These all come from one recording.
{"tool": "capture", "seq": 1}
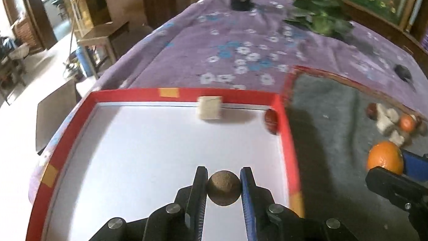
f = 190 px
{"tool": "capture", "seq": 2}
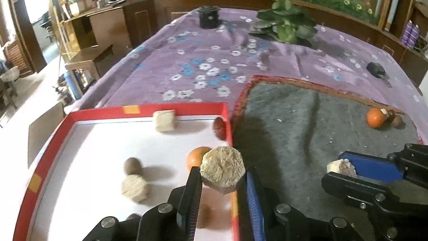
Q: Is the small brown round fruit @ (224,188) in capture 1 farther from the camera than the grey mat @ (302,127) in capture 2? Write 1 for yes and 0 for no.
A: 0
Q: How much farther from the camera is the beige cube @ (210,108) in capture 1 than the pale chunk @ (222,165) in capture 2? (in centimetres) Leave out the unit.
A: 9.4
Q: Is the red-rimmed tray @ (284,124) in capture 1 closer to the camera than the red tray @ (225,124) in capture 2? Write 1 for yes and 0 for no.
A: 1
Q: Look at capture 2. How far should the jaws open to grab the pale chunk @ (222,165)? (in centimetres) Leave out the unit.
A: 2.7
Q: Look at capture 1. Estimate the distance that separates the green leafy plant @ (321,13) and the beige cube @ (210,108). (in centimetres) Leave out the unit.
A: 37.7
